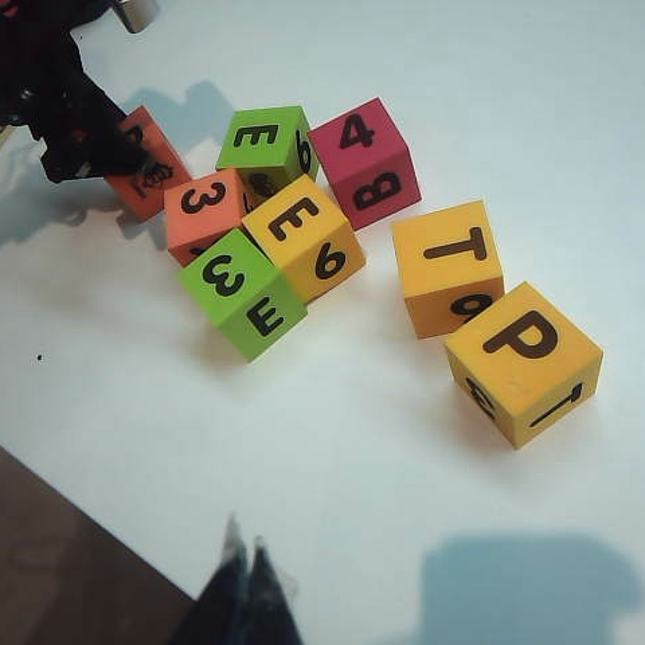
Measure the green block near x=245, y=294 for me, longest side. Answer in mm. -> Best guess, 70 mm.
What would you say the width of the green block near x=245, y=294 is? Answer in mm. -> That'd be about 47 mm.
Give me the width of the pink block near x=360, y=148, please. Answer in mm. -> I'd put it at 50 mm.
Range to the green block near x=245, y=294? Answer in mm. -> That's 350 mm.
